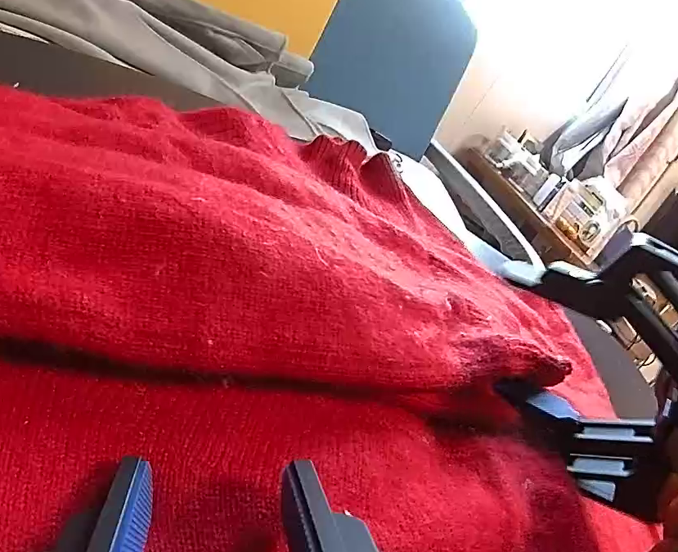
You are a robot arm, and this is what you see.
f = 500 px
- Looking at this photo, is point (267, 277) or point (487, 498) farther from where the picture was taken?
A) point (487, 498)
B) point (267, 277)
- A) point (487, 498)
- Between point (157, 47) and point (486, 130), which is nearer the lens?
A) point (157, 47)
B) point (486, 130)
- A) point (157, 47)
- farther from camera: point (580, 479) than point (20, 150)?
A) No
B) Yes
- B) Yes
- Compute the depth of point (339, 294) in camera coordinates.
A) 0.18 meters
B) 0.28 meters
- A) 0.18 meters
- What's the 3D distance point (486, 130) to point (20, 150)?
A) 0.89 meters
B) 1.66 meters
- B) 1.66 meters
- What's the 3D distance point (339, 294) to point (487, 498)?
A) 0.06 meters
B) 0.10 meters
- B) 0.10 meters
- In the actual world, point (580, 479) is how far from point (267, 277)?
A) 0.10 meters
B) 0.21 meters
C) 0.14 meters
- B) 0.21 meters
